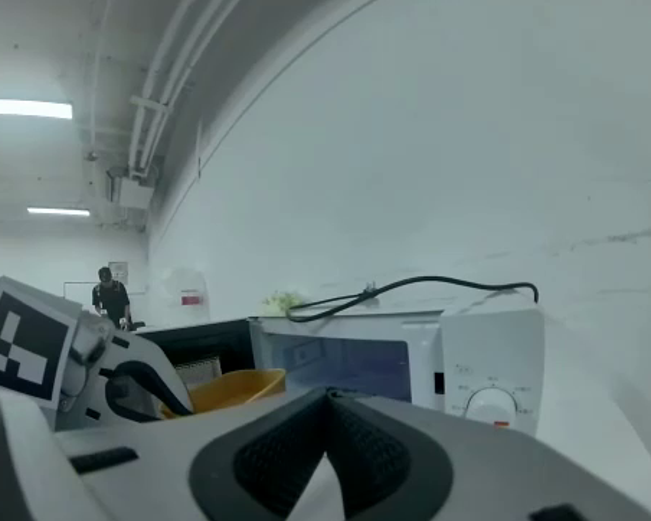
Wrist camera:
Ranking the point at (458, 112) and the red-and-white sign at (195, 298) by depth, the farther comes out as the red-and-white sign at (195, 298).
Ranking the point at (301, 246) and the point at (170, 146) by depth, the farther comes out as the point at (170, 146).
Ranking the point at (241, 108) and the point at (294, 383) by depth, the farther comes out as the point at (241, 108).
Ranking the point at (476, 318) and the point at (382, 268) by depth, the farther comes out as the point at (382, 268).
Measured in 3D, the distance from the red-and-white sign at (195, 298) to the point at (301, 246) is 1183 mm.
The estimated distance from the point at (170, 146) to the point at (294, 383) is 4166 mm.
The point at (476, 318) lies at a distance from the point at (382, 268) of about 456 mm.
